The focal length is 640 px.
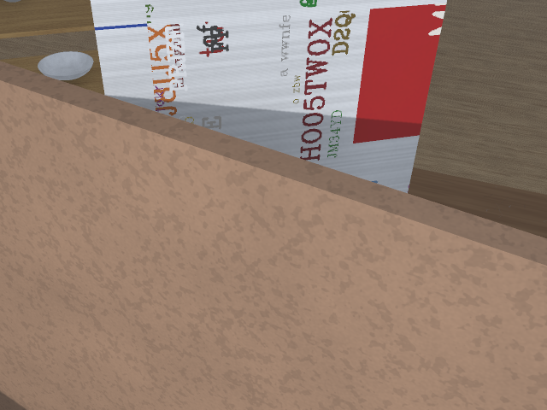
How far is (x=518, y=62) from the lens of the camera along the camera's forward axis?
2.205 metres

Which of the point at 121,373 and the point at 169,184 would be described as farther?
the point at 121,373

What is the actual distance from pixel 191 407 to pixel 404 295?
0.272 ft

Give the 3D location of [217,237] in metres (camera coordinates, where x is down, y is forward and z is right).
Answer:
(0.006, 0.124, -0.011)

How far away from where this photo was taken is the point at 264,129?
0.141 m

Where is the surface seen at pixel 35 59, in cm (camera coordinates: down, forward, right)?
(-47.5, 209.0, -77.6)

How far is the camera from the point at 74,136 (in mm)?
128

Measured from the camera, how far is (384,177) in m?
0.159

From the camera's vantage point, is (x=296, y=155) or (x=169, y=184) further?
(x=296, y=155)

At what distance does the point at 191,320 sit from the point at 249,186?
4.6 centimetres

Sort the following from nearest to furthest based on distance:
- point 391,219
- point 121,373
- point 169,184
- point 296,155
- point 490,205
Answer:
point 391,219, point 169,184, point 296,155, point 121,373, point 490,205

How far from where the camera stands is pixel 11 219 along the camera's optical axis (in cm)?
15.8

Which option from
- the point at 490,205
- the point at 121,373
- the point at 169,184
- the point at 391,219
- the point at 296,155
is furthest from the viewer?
the point at 490,205

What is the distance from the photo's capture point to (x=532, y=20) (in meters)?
2.497

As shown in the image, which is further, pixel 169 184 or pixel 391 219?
pixel 169 184

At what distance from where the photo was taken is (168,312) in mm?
147

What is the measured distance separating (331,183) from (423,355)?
1.43 inches

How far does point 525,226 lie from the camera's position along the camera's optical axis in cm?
36.2

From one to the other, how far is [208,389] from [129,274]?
0.036m

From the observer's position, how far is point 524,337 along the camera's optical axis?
0.101 meters

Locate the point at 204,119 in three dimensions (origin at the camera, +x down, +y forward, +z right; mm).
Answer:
(-18, 135, -14)

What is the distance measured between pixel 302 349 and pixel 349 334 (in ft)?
0.045
